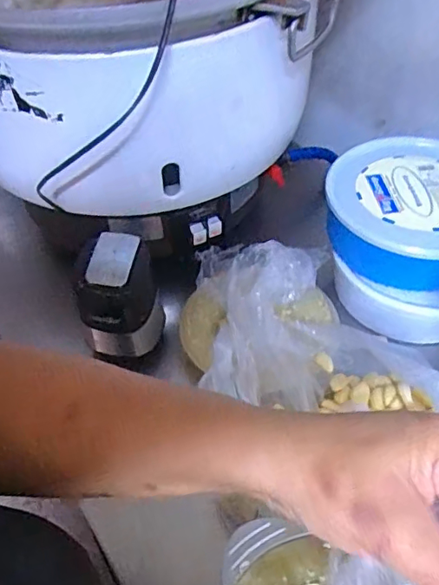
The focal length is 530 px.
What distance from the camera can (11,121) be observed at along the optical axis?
0.54m

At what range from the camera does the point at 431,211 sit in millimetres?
601

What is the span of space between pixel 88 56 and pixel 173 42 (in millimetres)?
77

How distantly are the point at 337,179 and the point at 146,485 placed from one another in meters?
0.46

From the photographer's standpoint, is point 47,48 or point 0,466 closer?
point 0,466

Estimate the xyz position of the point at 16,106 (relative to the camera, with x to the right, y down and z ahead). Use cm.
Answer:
(-19.7, -18.0, 51.7)

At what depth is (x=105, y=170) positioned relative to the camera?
1.815ft

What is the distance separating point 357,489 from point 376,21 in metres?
0.73

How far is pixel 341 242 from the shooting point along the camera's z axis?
64.8 cm

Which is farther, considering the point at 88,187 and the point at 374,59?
the point at 374,59

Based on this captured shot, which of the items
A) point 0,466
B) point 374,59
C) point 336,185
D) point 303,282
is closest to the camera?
point 0,466

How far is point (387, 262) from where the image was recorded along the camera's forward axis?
63.1cm

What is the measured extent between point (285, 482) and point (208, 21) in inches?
16.57

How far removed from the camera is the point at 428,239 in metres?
0.57

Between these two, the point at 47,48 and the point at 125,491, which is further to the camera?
the point at 47,48

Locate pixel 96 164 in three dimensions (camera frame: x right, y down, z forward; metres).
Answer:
(-0.126, -0.130, 0.545)

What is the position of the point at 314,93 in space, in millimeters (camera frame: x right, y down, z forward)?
(154, -324, 886)

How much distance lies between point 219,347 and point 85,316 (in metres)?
0.18

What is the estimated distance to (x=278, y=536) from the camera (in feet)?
1.24

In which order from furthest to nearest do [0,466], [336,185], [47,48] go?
[336,185] → [47,48] → [0,466]

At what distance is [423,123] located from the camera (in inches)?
30.17

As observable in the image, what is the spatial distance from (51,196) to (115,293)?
0.13 meters

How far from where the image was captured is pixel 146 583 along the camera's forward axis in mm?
518
